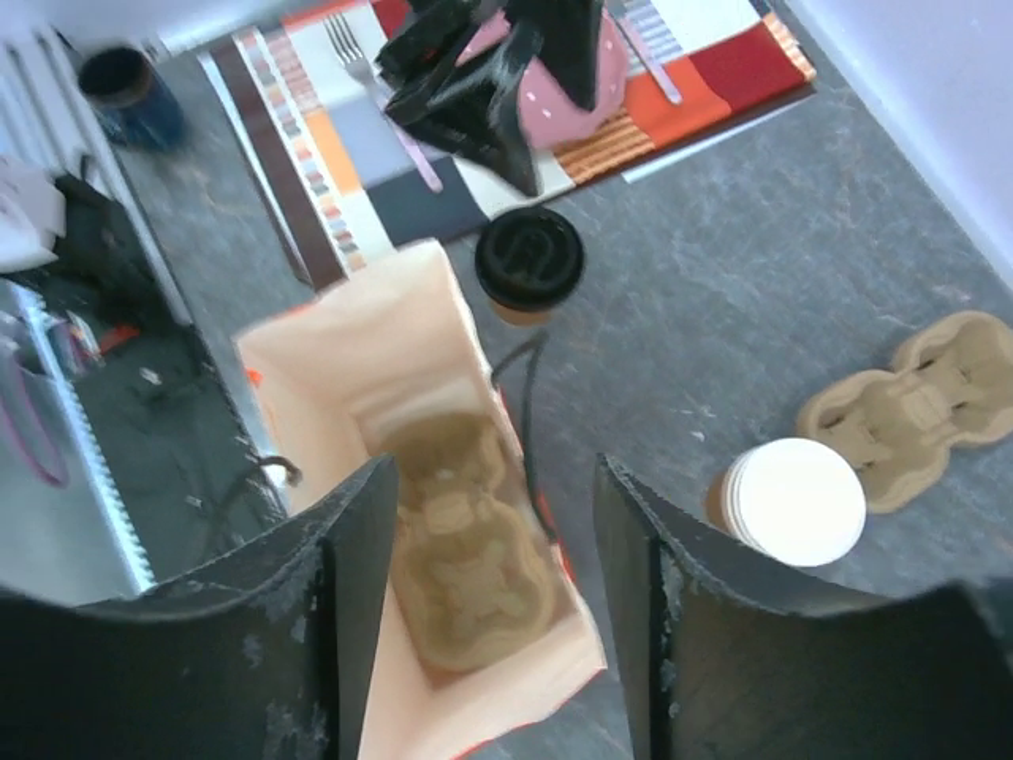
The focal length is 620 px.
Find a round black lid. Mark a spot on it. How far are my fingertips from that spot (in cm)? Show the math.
Where the fingertips would meet: at (495, 468), depth: about 14.9 cm
Round black lid: at (529, 254), depth: about 48.2 cm
Forward = object depth - fingertip depth = 48.2 - 14.9 = 33.3 cm
Right of the fingertips: about 2.2 cm
Down from the fingertips: about -12.0 cm
Total distance = sqrt(forward^2 + right^2 + down^2) = sqrt(33.3^2 + 2.2^2 + (-12.0)^2) = 35.5 cm
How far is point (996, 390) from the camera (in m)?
0.536
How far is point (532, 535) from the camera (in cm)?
43.7
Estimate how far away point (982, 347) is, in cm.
53.4
